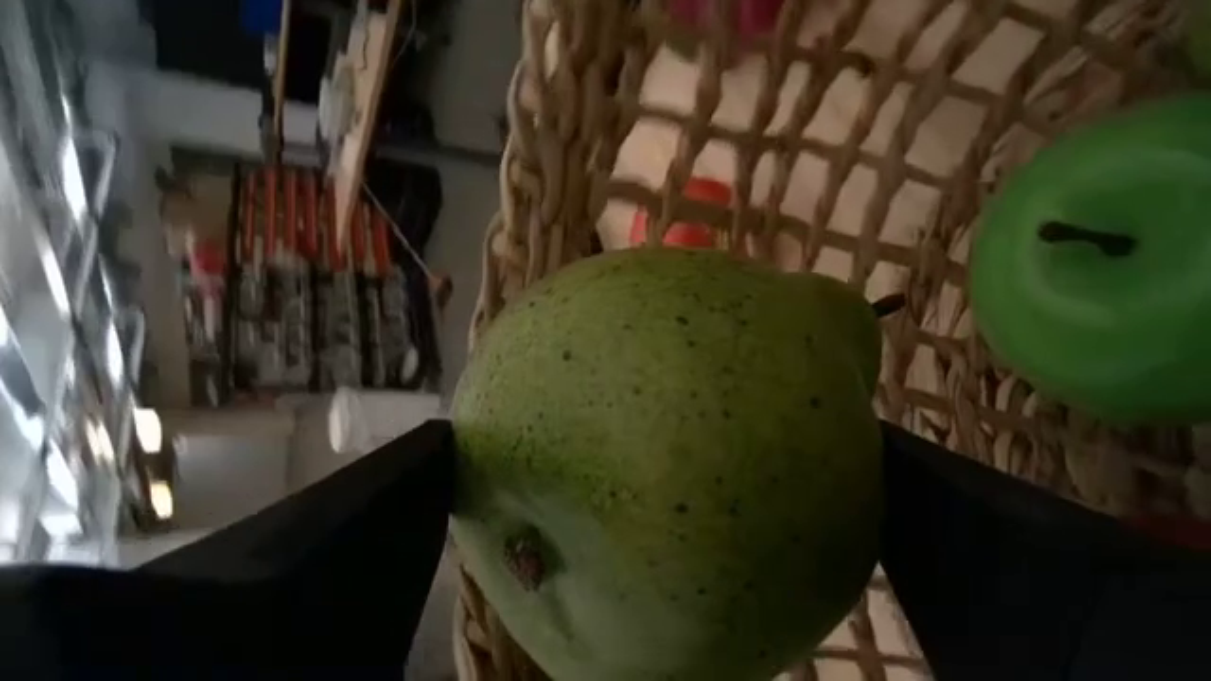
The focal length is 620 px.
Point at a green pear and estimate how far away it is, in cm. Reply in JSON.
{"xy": [663, 445], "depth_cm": 7.8}
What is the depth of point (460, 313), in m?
3.810
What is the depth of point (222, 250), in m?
4.160
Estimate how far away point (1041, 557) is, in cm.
6.6
